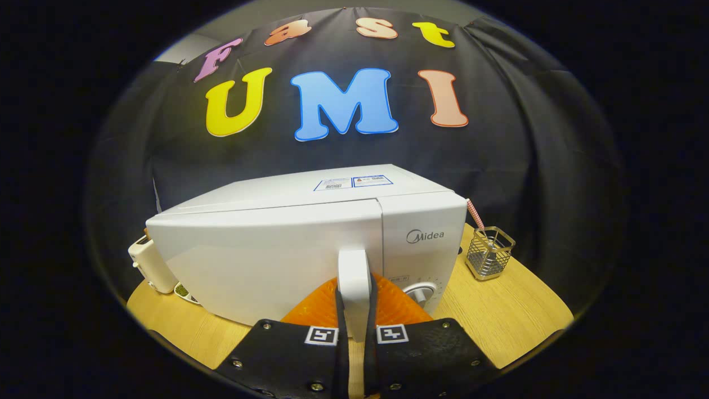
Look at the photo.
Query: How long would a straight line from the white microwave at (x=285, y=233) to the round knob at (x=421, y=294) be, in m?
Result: 0.131 m or so.
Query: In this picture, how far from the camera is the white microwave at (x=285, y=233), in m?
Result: The depth is 0.115 m.
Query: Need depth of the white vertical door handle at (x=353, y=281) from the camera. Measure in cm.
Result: Roughly 10.2 cm from the viewpoint.
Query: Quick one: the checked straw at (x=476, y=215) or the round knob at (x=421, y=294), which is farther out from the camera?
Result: The checked straw, by depth.
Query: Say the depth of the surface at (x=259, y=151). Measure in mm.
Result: Roughly 548 mm.
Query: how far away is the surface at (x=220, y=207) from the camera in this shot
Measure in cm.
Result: I'd estimate 14.5 cm.
